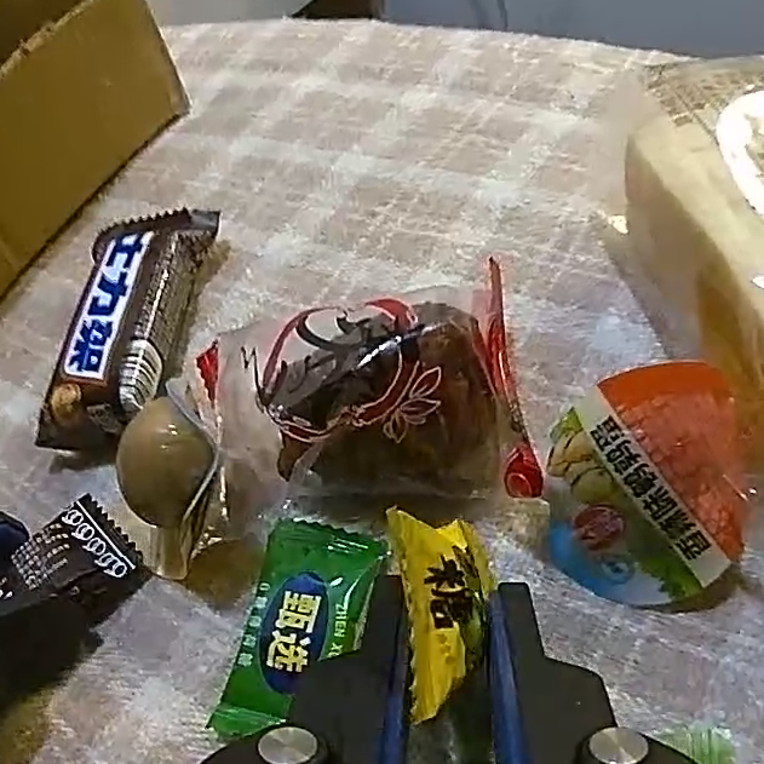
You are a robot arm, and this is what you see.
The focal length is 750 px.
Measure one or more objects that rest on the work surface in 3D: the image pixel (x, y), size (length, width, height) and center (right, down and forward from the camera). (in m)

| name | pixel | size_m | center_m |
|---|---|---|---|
| red clear snack package | [413, 392] | [0.066, 0.065, 0.033] | [-0.007, -0.002, 0.151] |
| brown packaged egg | [167, 463] | [0.026, 0.021, 0.026] | [-0.042, 0.023, 0.146] |

